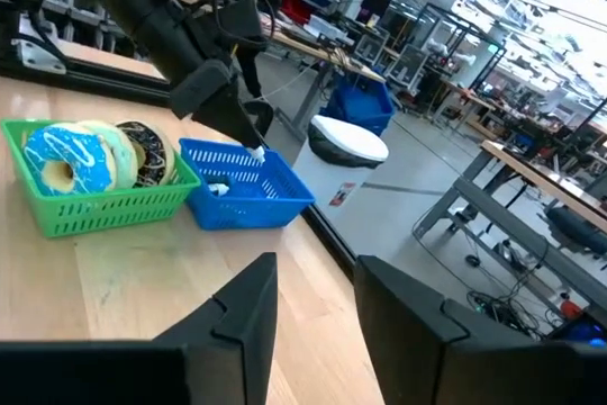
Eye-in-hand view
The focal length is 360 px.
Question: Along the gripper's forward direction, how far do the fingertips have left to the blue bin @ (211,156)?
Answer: about 363 mm

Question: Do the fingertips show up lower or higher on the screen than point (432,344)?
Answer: higher

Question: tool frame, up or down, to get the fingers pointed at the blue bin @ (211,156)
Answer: down

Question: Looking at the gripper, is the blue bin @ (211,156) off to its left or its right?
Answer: left

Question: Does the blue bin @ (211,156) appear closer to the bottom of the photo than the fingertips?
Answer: no

